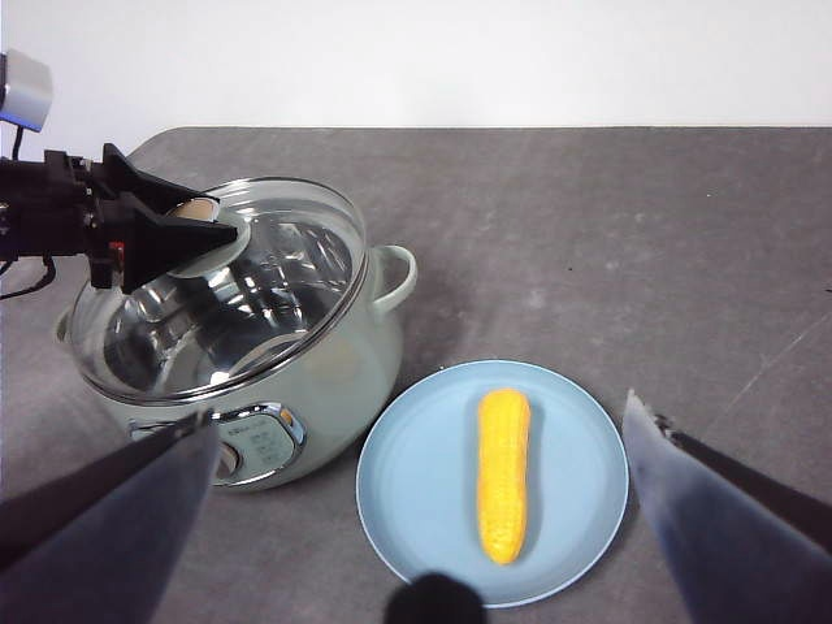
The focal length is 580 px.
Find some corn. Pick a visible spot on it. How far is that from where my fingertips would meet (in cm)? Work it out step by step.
Where the fingertips would meet: pixel (425, 423), depth ≈ 13.4 cm
Corn: pixel (505, 473), depth ≈ 41.1 cm
Forward = object depth - fingertip depth = 41.1 - 13.4 = 27.7 cm
Right of the fingertips ≈ 5.5 cm
Down from the fingertips ≈ 8.9 cm
Distance = √(forward² + right² + down²) = √(27.7² + 5.5² + 8.9²) = 29.6 cm
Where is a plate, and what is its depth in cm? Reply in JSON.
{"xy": [404, 486], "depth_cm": 45.4}
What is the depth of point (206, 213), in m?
0.432
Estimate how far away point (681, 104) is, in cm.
73.4
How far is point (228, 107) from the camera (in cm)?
97.1
